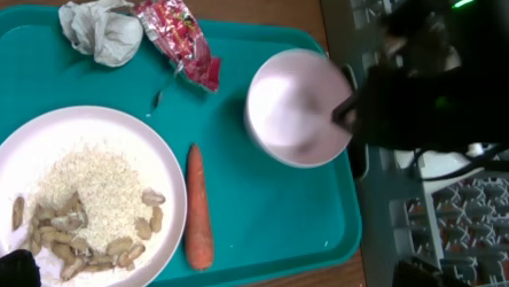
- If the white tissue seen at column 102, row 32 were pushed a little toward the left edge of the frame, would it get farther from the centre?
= yes
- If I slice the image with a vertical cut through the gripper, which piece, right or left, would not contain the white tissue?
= right
